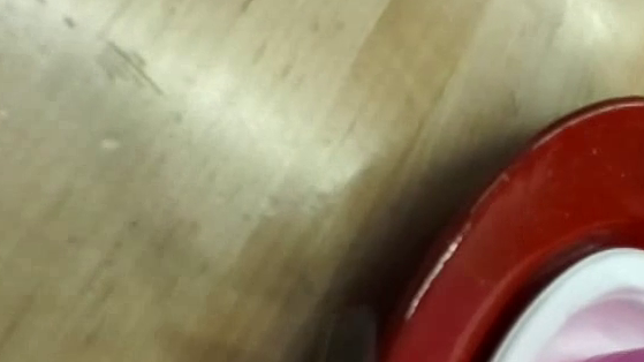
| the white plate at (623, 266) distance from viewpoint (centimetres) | 22.3 |
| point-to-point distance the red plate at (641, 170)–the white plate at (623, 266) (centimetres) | 2.8 |
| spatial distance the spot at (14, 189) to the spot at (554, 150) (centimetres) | 11.7 |
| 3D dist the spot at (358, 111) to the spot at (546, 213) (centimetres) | 5.3 |
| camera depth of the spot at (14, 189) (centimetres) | 14.1 |
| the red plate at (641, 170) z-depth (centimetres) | 22.7 |
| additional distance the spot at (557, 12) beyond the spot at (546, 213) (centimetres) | 3.7 |
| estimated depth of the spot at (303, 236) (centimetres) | 17.7 |
